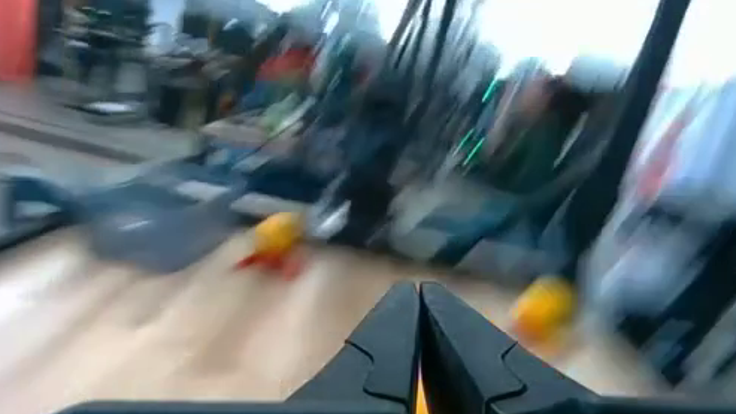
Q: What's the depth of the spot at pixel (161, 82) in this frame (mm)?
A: 4927 mm
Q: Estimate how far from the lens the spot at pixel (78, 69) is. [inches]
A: 192.5 in
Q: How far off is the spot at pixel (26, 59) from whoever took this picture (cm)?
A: 476.1 cm
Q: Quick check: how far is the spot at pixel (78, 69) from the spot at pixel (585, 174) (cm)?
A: 541.3 cm
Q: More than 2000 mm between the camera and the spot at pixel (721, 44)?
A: nope
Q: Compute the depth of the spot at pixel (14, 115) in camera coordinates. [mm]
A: 4545 mm
